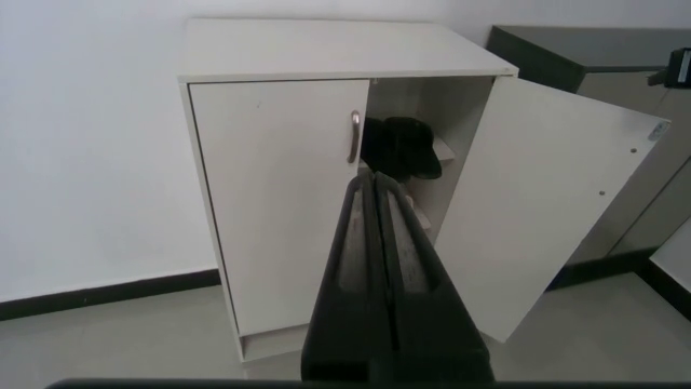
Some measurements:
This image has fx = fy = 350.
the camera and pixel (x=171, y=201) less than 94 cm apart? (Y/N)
Y.
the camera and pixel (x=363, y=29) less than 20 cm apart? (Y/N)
N.
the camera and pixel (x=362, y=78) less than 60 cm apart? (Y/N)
Y.
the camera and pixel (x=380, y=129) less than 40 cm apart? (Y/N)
N.
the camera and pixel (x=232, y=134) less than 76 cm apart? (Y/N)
Y.
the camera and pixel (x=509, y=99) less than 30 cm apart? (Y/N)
N.
